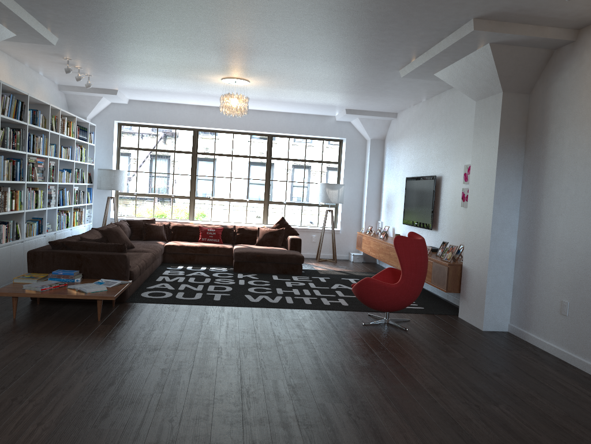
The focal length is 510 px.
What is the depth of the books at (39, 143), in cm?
721.2
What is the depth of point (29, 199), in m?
6.837
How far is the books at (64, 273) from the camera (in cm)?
546.7
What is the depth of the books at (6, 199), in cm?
622.7
